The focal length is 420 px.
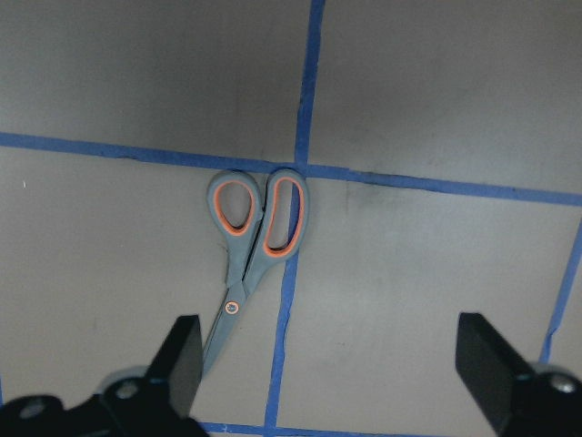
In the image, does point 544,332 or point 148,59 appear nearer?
point 148,59

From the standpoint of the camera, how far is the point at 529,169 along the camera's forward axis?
32.7 cm

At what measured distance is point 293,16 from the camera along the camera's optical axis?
0.976 ft

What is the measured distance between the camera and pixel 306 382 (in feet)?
1.181

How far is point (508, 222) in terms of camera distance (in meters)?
0.336

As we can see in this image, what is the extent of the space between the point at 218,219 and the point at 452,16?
0.741 feet

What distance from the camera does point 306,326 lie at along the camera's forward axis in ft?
1.143

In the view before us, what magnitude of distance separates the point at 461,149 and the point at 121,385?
0.291 meters

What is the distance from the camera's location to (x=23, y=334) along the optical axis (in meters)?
0.345

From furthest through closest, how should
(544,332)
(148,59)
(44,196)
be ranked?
(544,332) → (44,196) → (148,59)

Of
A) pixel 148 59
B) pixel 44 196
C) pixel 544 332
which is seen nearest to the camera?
pixel 148 59

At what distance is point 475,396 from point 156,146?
264 millimetres

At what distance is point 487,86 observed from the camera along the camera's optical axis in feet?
1.024

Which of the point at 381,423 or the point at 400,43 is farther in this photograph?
the point at 381,423

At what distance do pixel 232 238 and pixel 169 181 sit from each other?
0.211 ft

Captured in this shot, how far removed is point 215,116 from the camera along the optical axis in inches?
12.08

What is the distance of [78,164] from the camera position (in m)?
0.315

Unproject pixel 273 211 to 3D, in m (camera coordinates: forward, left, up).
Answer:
(0.321, 0.017, 0.004)

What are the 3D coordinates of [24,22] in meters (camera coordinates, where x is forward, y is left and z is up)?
(0.291, 0.189, 0.136)

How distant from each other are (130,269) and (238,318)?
0.309ft

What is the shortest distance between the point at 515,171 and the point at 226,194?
22.4 cm

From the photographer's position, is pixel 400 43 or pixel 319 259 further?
pixel 319 259

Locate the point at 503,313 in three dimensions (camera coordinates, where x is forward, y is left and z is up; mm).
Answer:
(353, -175, -81)
